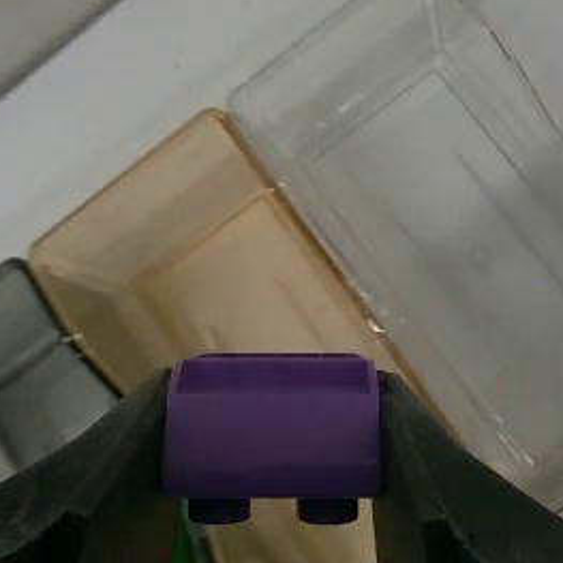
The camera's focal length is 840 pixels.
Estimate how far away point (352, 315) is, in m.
0.310
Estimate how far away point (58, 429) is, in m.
0.330
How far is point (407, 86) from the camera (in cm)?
31.7
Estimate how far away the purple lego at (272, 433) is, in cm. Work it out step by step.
True span ≈ 2.2 cm
Opposite edges: (272, 354), (272, 497)
Apparent span = 497 - 354 = 143 px
Distance from the camera = focal length * true span / apparent span = 840 * 2.2 / 143 = 12.9 cm
